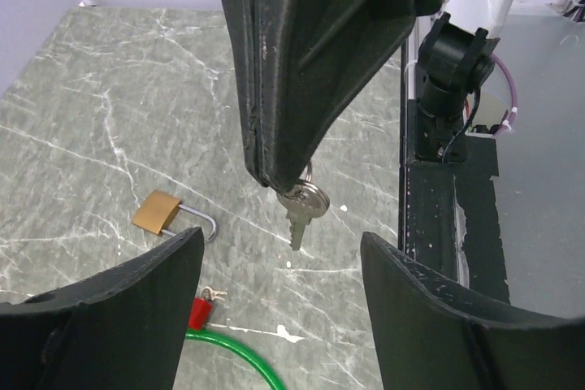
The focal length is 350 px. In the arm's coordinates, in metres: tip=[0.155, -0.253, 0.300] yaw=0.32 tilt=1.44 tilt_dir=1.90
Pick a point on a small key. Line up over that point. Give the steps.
Small key: pixel (305, 202)
Where the gripper would land: (282, 238)
Error right in the picture ≈ 0.012 m
Error up in the picture ≈ 0.000 m
Picture right, in the arm's axes = (cos(yaw), sin(yaw)) = (cos(0.32), sin(0.32)) = (0.949, 0.315)
Picture up, in the arm's axes = (-sin(yaw), cos(yaw)) = (-0.315, 0.949)
Move = error right × picture right + error up × picture up = 0.012 × (0.949, 0.315) + 0.000 × (-0.315, 0.949) = (0.011, 0.004) m
New position = tip + move = (0.155, -0.253) + (0.011, 0.004) = (0.166, -0.249) m
Distance to move = √(0.011² + 0.004²) = 0.012 m
Already lined up (within 0.02 m)? 0.012 < 0.02, so yes
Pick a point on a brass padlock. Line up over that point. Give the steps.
Brass padlock: pixel (157, 211)
Where the gripper would land: (282, 238)
Error right in the picture ≈ -0.208 m
Error up in the picture ≈ 0.168 m
Picture right, in the arm's axes = (cos(yaw), sin(yaw)) = (cos(0.32), sin(0.32)) = (0.949, 0.315)
Picture up, in the arm's axes = (-sin(yaw), cos(yaw)) = (-0.315, 0.949)
Move = error right × picture right + error up × picture up = -0.208 × (0.949, 0.315) + 0.168 × (-0.315, 0.949) = (-0.250, 0.094) m
New position = tip + move = (0.155, -0.253) + (-0.250, 0.094) = (-0.095, -0.159) m
Distance to move = √((-0.250)² + 0.094²) = 0.267 m
Already lined up (within 0.02 m)? 0.267 ≥ 0.02, so no
